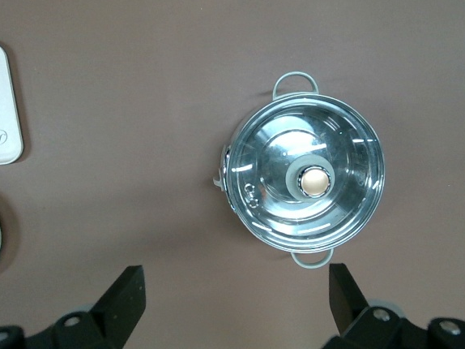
To grab the pot at pixel column 301, row 172, do I steer left or right?
[A] left
[B] right
=> B
If the end effector travels 20 inches straight along where it's pointed, does it stop short of the pot at pixel column 301, row 172?
[A] No
[B] Yes
=> A
